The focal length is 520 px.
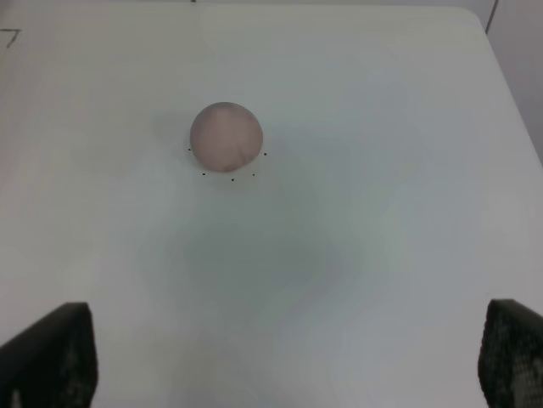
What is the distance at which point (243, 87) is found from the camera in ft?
1.919

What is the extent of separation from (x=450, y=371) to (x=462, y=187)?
0.191 m

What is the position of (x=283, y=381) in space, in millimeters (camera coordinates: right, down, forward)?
(8, 128, 376)

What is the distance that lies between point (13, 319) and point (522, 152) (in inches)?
19.62

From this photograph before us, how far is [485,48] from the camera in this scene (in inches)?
25.97

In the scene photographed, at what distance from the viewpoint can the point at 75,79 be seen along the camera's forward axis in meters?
0.578

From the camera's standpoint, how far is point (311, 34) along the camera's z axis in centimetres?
65.9

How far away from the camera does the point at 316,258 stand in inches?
17.48

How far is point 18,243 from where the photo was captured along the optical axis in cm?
43.9

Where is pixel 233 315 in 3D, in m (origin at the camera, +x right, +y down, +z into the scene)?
(-0.031, 0.087, 0.407)

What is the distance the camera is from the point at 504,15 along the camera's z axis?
70.0cm

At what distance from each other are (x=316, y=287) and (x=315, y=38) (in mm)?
359

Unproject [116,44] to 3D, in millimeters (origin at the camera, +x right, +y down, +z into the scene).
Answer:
(-187, -191, 624)

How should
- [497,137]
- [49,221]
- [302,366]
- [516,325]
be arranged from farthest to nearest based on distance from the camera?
[497,137] → [49,221] → [302,366] → [516,325]

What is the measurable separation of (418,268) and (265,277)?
13.2 cm

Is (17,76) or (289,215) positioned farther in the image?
(17,76)

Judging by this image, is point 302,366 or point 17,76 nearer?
point 302,366

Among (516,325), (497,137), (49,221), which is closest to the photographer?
(516,325)

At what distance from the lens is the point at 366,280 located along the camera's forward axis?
1.422ft

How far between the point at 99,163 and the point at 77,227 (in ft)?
0.252

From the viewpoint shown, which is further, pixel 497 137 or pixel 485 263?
pixel 497 137

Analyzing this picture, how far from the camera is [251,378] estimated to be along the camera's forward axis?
376mm

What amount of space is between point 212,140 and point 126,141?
0.350 ft
